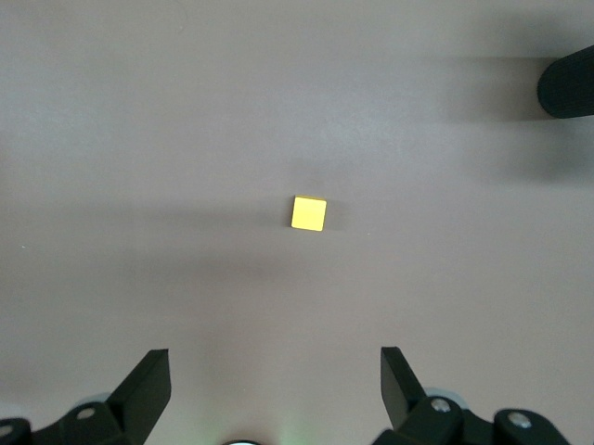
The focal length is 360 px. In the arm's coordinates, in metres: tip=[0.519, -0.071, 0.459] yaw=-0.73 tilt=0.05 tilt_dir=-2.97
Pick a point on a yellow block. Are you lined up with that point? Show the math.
Yellow block: at (309, 213)
Where the gripper would land: (298, 220)
Gap right in the picture ≈ 0.018 m
Gap up in the picture ≈ 0.011 m
Picture right, in the arm's axes = (cos(yaw), sin(yaw)) = (cos(-0.73), sin(-0.73)) = (0.745, -0.667)
Picture up, in the arm's axes = (-sin(yaw), cos(yaw)) = (0.667, 0.745)
Move = gap right * picture right + gap up * picture up = 0.018 * (0.745, -0.667) + 0.011 * (0.667, 0.745) = (0.021, -0.004) m
Goal = tip + move = (0.519, -0.071) + (0.021, -0.004) = (0.540, -0.075) m
Length of the move = sqrt(0.021^2 + (-0.004)^2) = 0.021 m
Lined up (within 0.02 m)? 0.021 >= 0.02, so no
